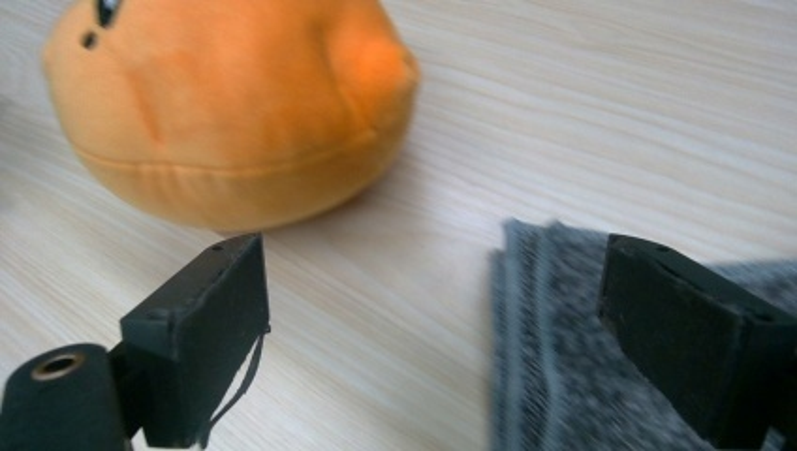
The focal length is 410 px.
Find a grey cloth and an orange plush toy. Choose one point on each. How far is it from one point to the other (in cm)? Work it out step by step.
Grey cloth: at (576, 401), depth: about 14.1 cm
Orange plush toy: at (234, 100), depth: about 13.0 cm
Gap in the image plane: about 15.2 cm
Depth gap = 14.1 - 13.0 = 1.1 cm
Distance = sqrt(gap in the image plane^2 + depth gap^2) = sqrt(15.2^2 + 1.1^2) = 15.2 cm
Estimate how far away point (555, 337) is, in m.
0.15
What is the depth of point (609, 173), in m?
0.20
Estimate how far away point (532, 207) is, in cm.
19.6
